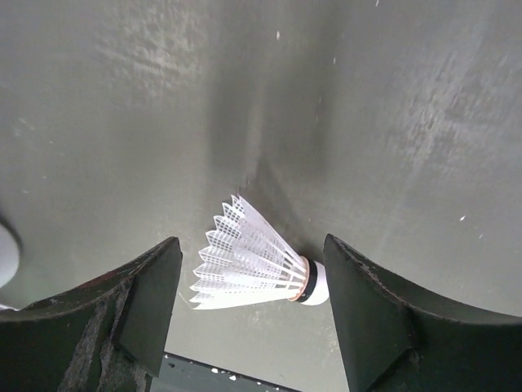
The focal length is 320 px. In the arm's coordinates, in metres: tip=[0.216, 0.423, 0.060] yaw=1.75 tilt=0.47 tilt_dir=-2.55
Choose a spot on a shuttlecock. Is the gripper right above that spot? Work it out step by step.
Shuttlecock: pixel (252, 273)
Spot straight below the gripper: (269, 201)
Gap right in the image ≈ -0.005 m
Gap up in the image ≈ -0.034 m
Image right, in the arm's axes = (cos(yaw), sin(yaw)) = (cos(1.75), sin(1.75)) = (-0.178, 0.984)
Image up, in the arm's axes = (-sin(yaw), cos(yaw)) = (-0.984, -0.178)
Move = gap right * image right + gap up * image up = -0.005 * (-0.178, 0.984) + (-0.034) * (-0.984, -0.178) = (0.034, 0.001) m
New position = tip + move = (0.216, 0.423) + (0.034, 0.001) = (0.250, 0.424) m
Length of the move = sqrt(0.034^2 + 0.001^2) = 0.034 m
Lined up (within 0.02 m)? 0.034 >= 0.02, so no
